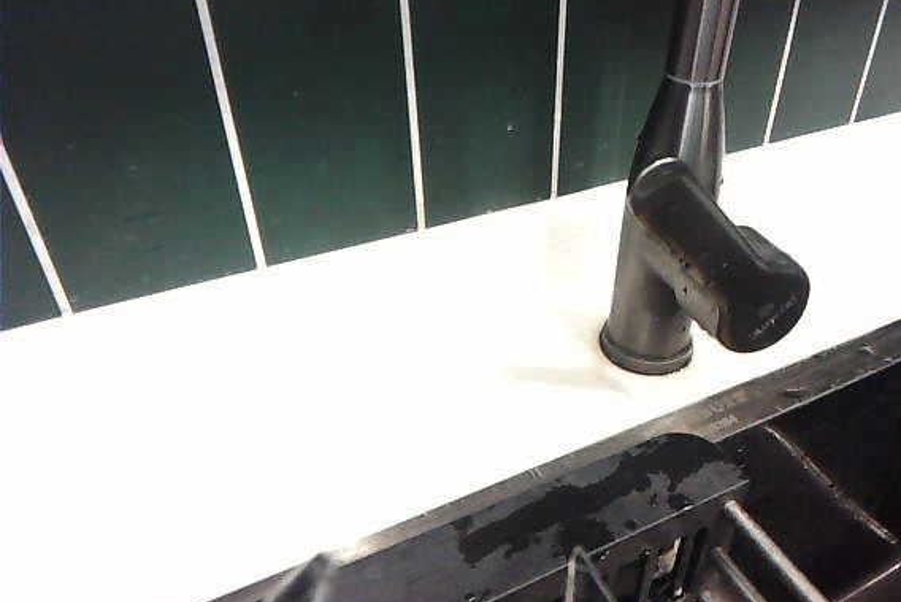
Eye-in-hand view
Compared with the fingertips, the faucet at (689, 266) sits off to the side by 6.7 centimeters to the right.
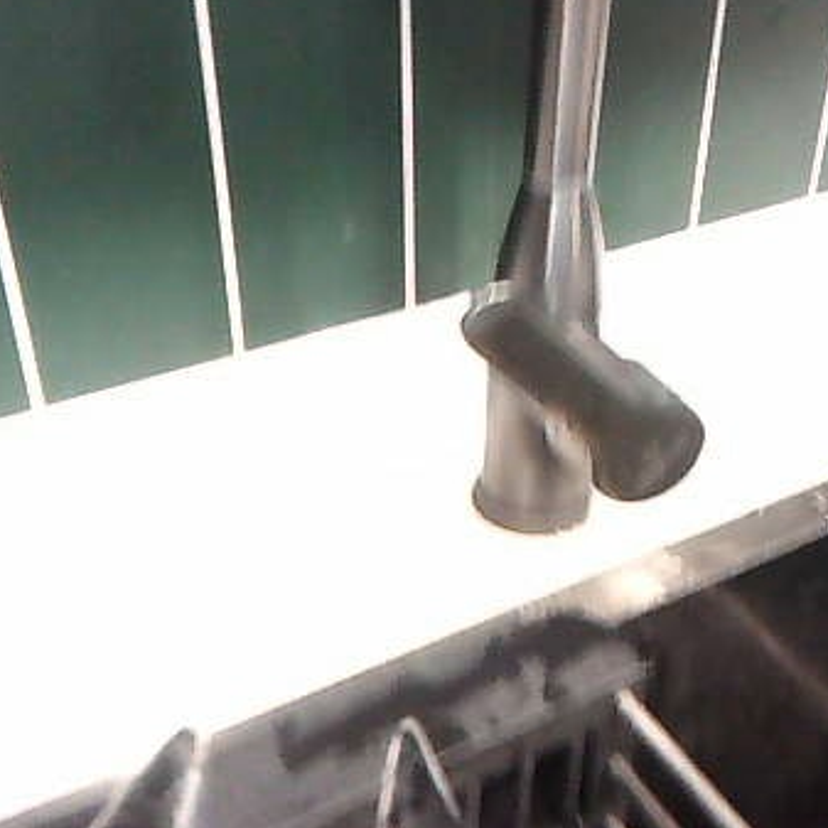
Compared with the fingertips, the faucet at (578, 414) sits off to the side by 5.9 centimeters to the right.
